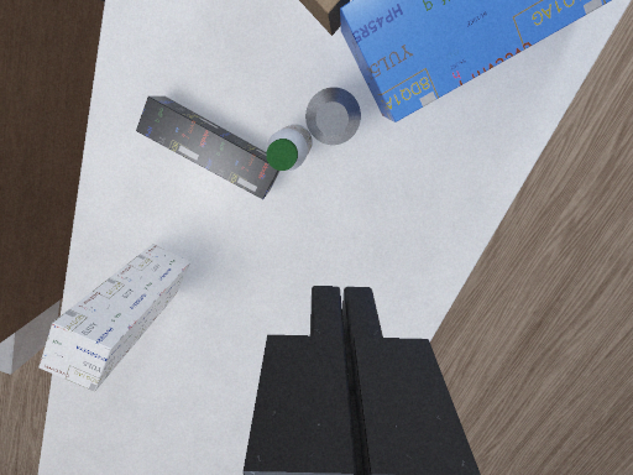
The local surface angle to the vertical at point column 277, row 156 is 90 degrees.
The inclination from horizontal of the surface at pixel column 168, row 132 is 0 degrees.
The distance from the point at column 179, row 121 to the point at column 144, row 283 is 20 centimeters.
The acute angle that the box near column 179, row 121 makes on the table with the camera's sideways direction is 29 degrees.
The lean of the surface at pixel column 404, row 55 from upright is 90 degrees.
